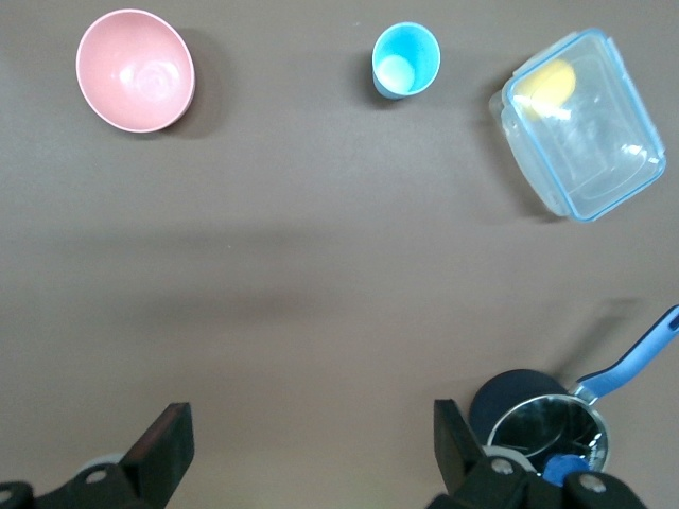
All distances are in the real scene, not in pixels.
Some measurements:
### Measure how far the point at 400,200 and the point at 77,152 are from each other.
Around 44 centimeters

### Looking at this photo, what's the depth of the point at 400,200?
Around 57 centimeters

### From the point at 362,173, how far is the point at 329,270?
Around 14 centimeters

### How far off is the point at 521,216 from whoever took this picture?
Around 58 centimeters

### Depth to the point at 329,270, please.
Around 58 centimeters

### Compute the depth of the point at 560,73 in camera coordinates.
Around 49 centimeters

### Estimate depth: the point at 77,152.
Around 54 centimeters

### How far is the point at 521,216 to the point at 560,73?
Around 19 centimeters

